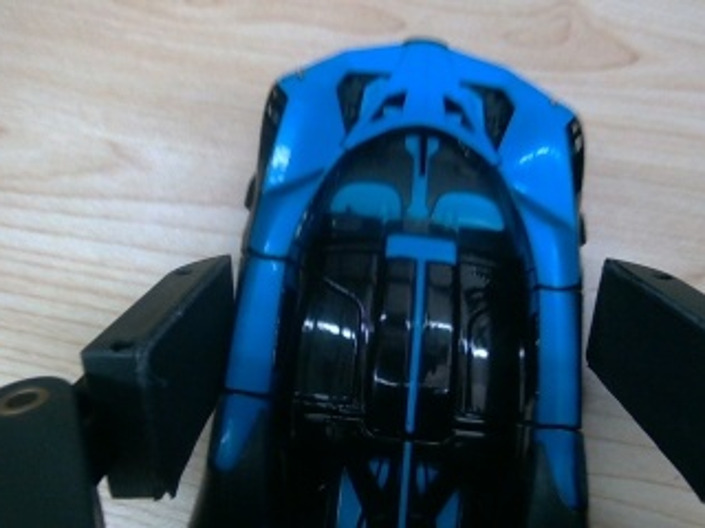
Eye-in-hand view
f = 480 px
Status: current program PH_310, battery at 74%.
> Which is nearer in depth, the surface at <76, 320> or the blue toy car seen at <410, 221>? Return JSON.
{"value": "blue toy car seen at <410, 221>"}
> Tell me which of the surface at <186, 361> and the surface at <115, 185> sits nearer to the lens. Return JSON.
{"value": "surface at <186, 361>"}
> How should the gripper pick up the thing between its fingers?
Close gently on both sides, then lift
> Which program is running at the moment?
PH_310
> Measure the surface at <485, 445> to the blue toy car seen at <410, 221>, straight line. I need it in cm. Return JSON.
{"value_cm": 3.8}
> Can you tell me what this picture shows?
A blue and black toy car sits on a light wood-grain surface between two black gripper fingers.
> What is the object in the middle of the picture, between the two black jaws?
A blue and black toy car
